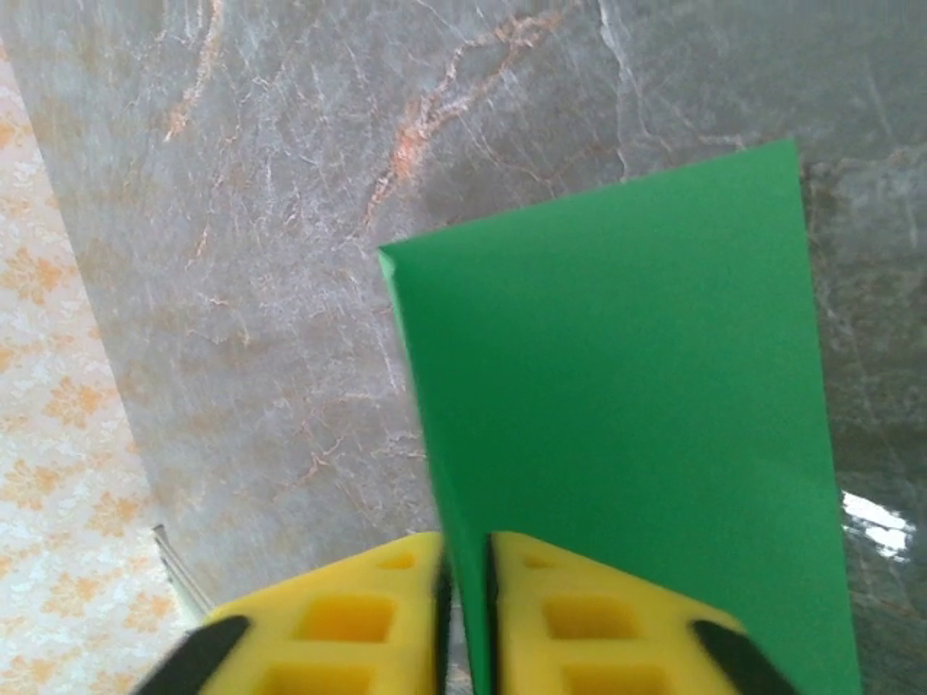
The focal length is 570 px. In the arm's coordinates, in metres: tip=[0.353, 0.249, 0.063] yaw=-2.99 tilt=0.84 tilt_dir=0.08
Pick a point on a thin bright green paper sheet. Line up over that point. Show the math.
Thin bright green paper sheet: pixel (613, 340)
Spot straight below the gripper: (603, 467)
Gap right in the image ≈ -0.002 m
Gap up in the image ≈ 0.027 m
Image right, in the arm's axes = (cos(yaw), sin(yaw)) = (cos(-2.99), sin(-2.99)) = (-0.989, -0.151)
Image up, in the arm's axes = (-sin(yaw), cos(yaw)) = (0.151, -0.989)
Move = gap right × image right + gap up × image up = -0.002 × (-0.989, -0.151) + 0.027 × (0.151, -0.989) = (0.006, -0.026) m
Goal = tip + move = (0.353, 0.249) + (0.006, -0.026) = (0.359, 0.223) m
Length of the move = √(0.006² + (-0.026)²) = 0.027 m
Lined up to begin with (within 0.02 m)? 0.027 ≥ 0.02, so no
